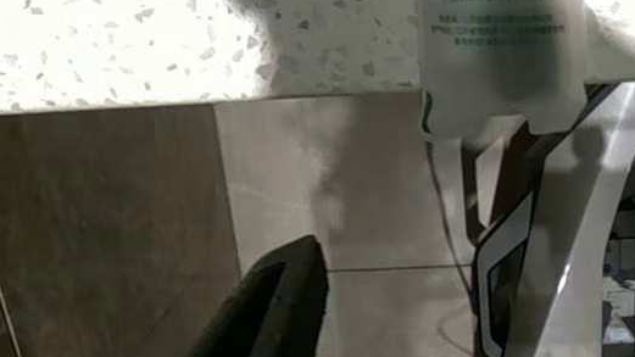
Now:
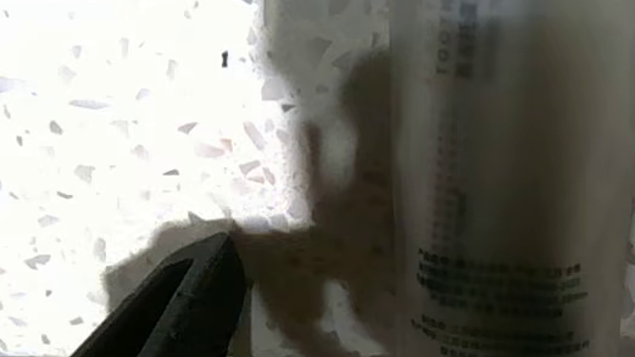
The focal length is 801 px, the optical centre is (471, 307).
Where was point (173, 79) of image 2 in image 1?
out of view
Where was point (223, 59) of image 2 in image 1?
out of view
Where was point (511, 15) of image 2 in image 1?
out of view
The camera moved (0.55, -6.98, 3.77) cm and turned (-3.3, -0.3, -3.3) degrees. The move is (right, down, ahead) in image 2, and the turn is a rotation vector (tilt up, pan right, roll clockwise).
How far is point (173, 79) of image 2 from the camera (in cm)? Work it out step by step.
Match in image 1: out of view, so can't triangulate
Estimated depth ≈ 11.7 cm
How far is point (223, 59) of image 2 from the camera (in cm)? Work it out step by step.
Match in image 1: out of view, so can't triangulate
Estimated depth ≈ 11.6 cm
